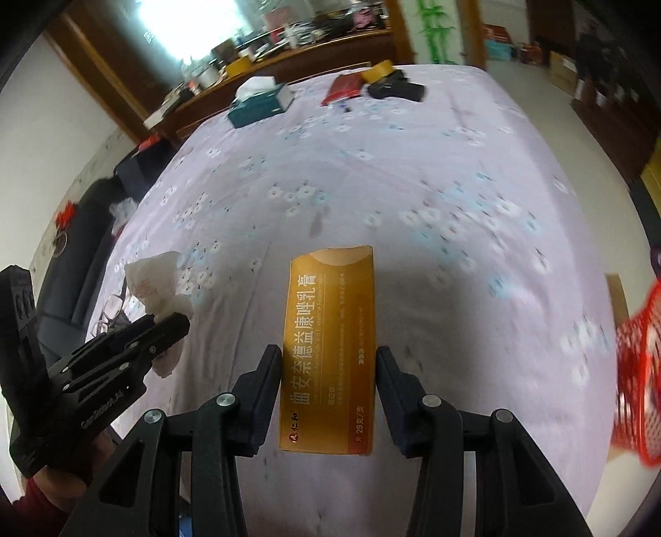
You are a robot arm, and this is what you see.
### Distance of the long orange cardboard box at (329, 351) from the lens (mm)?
Looks like 108 millimetres.

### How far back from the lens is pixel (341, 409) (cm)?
I'd say 9.7 centimetres.

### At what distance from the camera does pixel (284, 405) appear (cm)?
Roughly 10.4 centimetres.

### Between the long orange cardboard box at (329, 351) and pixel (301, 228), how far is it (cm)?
roughly 20.3 centimetres

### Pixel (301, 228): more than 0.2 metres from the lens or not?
yes

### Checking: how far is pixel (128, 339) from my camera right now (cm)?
Roughly 15.2 centimetres.

